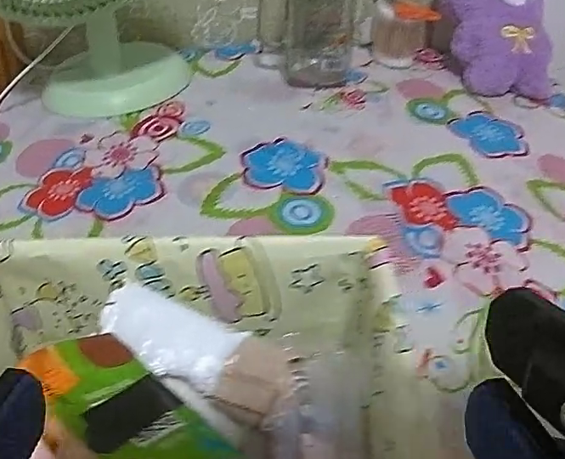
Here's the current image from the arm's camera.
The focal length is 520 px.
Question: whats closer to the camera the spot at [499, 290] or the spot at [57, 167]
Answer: Going with the spot at [499, 290].

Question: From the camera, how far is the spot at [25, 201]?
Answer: Depth: 40.1 centimetres.

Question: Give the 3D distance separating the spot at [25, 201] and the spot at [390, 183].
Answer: Somewhere around 30.6 centimetres.

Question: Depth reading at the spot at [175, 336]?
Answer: Approximately 20.1 centimetres.

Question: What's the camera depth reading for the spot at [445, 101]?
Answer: About 54.8 centimetres from the camera.

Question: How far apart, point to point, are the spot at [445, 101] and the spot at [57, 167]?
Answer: Somewhere around 40.8 centimetres.

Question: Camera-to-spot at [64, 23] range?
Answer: 43.3 centimetres.

